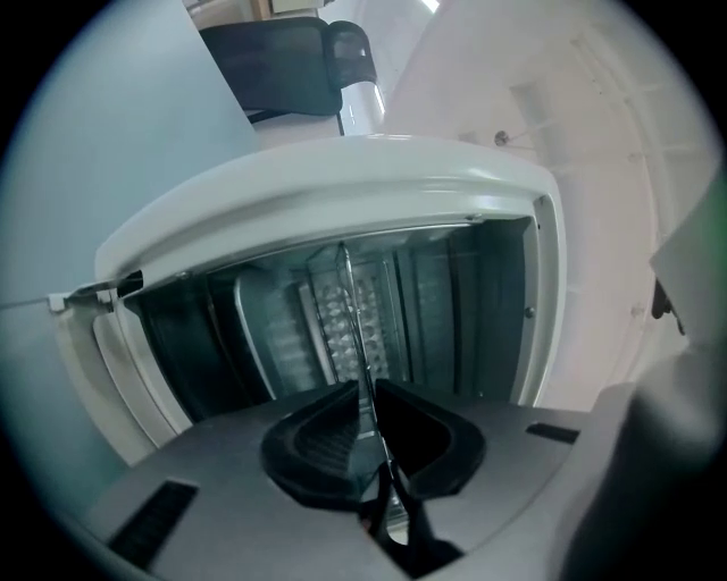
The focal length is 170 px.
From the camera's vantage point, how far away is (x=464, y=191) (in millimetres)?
54

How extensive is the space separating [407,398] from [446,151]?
0.104 metres

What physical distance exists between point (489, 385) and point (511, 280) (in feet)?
0.308

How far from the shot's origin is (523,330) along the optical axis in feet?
0.274

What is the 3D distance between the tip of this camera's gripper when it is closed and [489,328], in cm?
8.8

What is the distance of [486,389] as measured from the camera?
124 mm

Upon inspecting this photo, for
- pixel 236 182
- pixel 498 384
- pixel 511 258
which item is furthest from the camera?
pixel 498 384

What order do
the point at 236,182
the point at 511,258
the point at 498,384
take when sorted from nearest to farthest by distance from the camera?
the point at 236,182
the point at 511,258
the point at 498,384

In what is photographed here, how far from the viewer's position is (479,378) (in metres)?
0.124

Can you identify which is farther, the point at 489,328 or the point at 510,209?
the point at 489,328

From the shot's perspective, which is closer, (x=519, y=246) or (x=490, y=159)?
(x=490, y=159)

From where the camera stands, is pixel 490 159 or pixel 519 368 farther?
pixel 519 368

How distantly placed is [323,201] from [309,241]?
1.20 inches

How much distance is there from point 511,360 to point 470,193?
111 mm

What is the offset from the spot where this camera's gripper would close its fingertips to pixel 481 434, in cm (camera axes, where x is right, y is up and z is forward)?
(3.1, 0.7, -6.8)

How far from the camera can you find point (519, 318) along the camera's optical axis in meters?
0.085

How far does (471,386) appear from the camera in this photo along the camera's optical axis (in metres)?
0.136

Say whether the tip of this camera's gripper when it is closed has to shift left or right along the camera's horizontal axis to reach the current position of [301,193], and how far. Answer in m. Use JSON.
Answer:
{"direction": "left", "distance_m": 0.027}

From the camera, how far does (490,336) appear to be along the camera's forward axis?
0.110 metres

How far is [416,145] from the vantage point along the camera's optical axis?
4.5cm

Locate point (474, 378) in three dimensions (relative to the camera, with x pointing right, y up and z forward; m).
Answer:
(0.098, -0.075, 0.131)

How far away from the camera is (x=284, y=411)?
6.1 centimetres

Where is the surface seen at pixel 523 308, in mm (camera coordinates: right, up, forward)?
(95, -8, 82)

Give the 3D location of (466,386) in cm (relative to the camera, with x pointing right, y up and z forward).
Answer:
(10.0, -9.1, 14.5)

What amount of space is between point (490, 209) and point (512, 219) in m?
0.030

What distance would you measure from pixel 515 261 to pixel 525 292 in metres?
0.019
